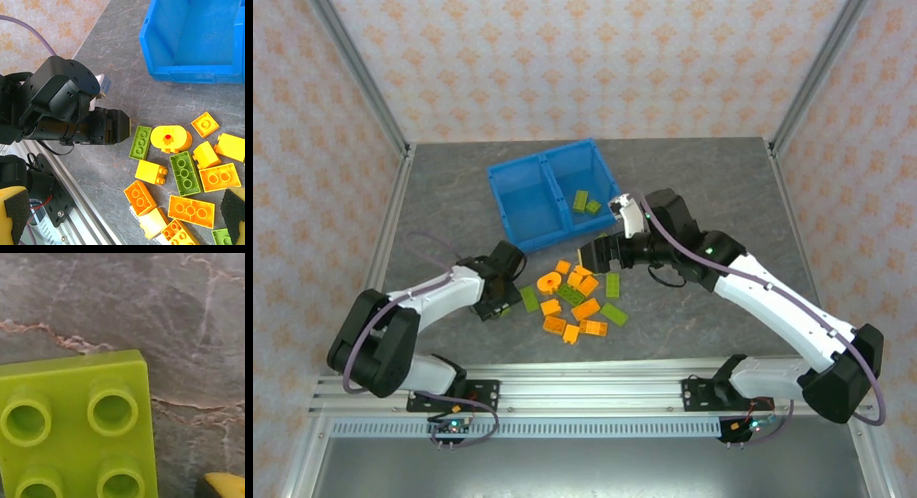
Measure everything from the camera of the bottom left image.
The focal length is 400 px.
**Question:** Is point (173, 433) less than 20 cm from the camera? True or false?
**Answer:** true

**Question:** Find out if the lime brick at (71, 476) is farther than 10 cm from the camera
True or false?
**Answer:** false

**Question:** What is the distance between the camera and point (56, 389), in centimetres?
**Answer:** 7.6

